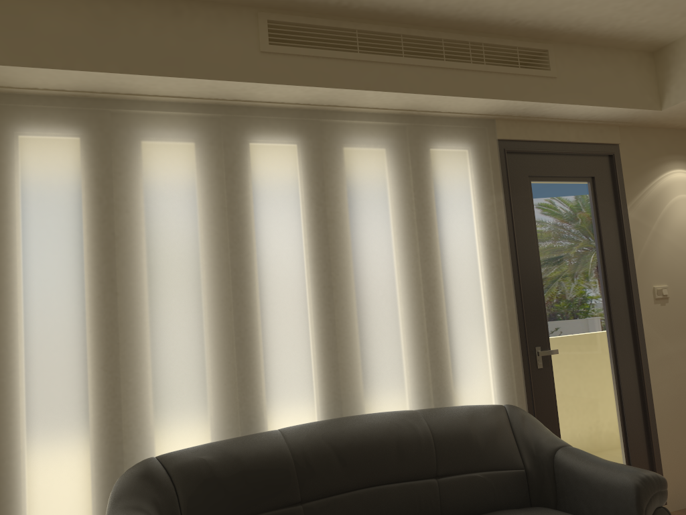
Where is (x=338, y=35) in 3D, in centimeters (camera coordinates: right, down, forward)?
(-2, -117, 313)

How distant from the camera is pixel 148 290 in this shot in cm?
290

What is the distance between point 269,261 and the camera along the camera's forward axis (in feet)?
10.3

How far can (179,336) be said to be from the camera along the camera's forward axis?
9.61 ft

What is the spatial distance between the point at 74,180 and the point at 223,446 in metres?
1.44

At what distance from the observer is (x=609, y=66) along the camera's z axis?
3.78m

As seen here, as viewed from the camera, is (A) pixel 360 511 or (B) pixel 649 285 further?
(B) pixel 649 285

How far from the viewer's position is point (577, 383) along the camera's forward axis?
3.81 metres

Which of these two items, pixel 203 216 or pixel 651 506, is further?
pixel 203 216

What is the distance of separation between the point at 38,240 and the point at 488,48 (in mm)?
2668

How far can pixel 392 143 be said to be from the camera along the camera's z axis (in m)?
3.48

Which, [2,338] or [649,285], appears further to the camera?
[649,285]

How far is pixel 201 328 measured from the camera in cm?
297

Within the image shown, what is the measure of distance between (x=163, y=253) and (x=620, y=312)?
2.95 metres

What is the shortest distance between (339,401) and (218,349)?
27.8 inches

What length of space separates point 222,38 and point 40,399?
189 cm

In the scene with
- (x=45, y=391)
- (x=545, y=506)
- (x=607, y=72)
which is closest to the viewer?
(x=45, y=391)

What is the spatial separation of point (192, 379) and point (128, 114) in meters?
1.36

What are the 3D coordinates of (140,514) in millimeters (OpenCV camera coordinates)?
(-813, 1031, 2383)

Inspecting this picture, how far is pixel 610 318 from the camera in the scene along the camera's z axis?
3953 millimetres

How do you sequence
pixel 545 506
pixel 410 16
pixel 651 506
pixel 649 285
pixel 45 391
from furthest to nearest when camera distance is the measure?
pixel 649 285
pixel 410 16
pixel 545 506
pixel 45 391
pixel 651 506

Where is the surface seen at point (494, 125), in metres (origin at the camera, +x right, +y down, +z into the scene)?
(0.95, -0.83, 3.76)

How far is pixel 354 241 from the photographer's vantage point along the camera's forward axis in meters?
3.32
